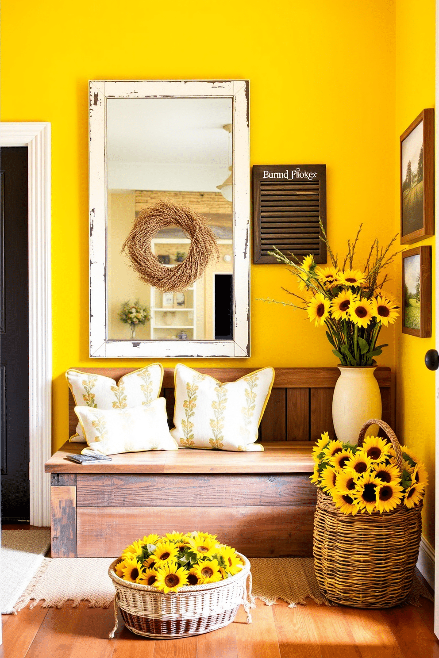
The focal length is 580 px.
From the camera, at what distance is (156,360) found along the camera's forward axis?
9.93 ft

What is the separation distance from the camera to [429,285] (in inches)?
94.5

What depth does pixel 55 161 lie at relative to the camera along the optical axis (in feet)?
9.87

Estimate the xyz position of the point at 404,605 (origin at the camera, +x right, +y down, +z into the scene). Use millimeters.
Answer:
(677, 1015, 2127)

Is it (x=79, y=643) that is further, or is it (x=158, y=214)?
(x=158, y=214)

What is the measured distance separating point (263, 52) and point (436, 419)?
2070 millimetres

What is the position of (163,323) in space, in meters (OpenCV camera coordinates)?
(-0.29, -0.03, 2.97)

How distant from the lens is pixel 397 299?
2.93 metres

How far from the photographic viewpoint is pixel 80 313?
3.02 metres

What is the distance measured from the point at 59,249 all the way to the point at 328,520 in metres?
1.88

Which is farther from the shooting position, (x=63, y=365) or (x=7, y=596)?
(x=63, y=365)

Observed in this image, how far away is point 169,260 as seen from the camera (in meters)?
2.96

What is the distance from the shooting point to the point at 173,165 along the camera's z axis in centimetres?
293

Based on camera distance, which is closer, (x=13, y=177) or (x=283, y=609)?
(x=283, y=609)

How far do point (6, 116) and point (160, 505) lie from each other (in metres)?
2.10

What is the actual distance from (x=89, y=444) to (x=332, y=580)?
3.97ft

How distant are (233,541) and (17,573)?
91cm

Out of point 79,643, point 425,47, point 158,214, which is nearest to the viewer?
point 79,643

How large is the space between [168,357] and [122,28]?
67.2 inches

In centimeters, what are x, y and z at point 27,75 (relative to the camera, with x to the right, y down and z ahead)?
(-99, -130, 298)

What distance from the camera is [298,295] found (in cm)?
302

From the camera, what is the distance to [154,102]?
9.66 ft

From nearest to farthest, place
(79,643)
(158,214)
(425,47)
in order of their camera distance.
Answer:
1. (79,643)
2. (425,47)
3. (158,214)
